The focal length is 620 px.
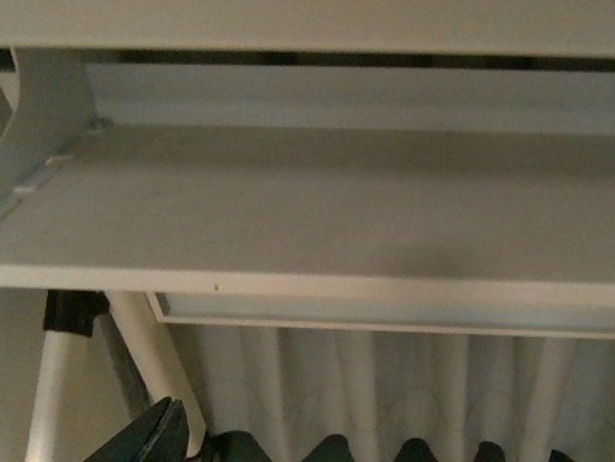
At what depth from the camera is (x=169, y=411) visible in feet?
0.31

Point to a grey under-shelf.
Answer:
(385,224)

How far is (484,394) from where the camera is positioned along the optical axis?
0.73 m

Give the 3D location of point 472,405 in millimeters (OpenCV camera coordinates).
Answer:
(204, 217, 738)

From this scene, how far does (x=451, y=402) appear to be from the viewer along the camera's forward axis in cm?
70.8

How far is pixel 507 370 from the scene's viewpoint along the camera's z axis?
72.0 cm

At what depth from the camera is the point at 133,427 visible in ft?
0.29

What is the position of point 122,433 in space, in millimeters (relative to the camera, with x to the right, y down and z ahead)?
(-25, 28, 86)

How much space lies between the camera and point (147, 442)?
0.283 feet

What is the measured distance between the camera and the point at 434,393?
73.9cm

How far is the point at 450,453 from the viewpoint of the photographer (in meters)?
0.72
